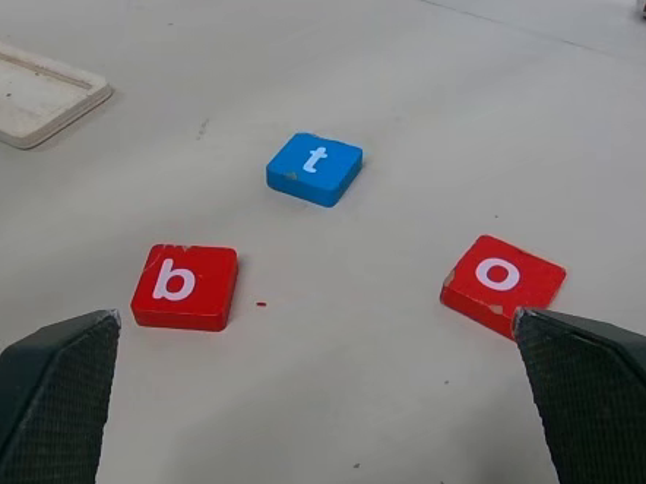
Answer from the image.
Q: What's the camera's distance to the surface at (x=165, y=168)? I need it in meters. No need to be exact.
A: It's 0.23 meters away.
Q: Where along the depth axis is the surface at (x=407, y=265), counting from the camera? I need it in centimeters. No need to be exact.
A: It's about 20 centimeters away.
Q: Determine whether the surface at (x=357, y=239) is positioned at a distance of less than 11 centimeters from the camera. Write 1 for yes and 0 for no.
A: 0
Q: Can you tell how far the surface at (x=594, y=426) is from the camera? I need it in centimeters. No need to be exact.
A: I'd estimate 8 centimeters.
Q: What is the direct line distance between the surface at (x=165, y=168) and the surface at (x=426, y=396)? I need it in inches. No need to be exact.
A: It comes to 5 inches.
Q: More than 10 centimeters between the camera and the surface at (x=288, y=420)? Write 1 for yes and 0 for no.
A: 1
